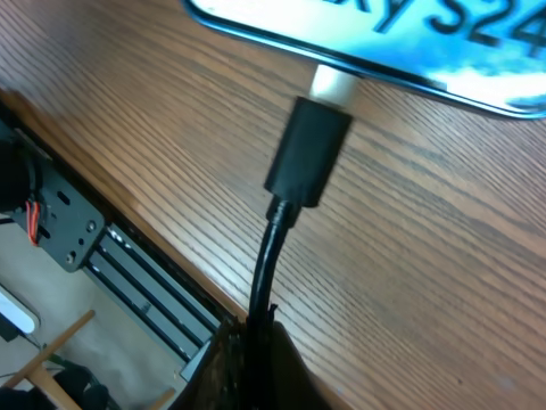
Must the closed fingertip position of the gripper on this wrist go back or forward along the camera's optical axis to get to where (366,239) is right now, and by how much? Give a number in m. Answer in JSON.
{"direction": "forward", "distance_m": 0.185}

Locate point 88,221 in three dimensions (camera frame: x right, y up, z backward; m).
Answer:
(-0.158, -0.014, -0.310)

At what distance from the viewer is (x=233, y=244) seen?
0.308 meters

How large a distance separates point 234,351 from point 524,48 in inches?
2.94

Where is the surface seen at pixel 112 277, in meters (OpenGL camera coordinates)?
(-0.143, -0.064, -0.322)

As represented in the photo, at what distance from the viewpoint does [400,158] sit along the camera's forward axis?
0.266m

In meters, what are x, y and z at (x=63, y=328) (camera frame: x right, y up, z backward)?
(-0.885, -0.520, -1.519)

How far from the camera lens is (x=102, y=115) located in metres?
0.323

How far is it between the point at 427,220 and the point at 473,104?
0.218m

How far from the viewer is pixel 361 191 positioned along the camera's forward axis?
0.906 feet

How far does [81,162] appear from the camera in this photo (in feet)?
1.102

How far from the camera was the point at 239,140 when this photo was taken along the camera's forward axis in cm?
29.4

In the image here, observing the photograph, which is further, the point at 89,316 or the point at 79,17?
the point at 89,316

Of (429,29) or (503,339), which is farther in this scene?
(503,339)

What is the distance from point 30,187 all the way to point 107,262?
90 millimetres

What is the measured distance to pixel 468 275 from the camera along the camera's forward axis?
26.6cm

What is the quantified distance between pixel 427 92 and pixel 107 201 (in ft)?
1.061

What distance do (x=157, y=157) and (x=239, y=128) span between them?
0.079 metres

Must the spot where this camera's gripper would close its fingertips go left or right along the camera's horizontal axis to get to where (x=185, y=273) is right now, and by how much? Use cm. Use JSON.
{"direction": "left", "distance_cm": 7.3}

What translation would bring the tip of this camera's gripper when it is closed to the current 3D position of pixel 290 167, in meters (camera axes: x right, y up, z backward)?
(0.007, 0.042, 0.015)

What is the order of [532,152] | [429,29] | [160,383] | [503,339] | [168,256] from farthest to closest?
[160,383] → [168,256] → [503,339] → [532,152] → [429,29]

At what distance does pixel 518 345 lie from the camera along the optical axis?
264mm

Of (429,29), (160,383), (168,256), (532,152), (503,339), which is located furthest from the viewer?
(160,383)

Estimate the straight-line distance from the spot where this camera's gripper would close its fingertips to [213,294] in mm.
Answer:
234

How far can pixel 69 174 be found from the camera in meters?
0.323

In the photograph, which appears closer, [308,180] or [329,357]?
[308,180]

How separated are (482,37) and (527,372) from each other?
290mm
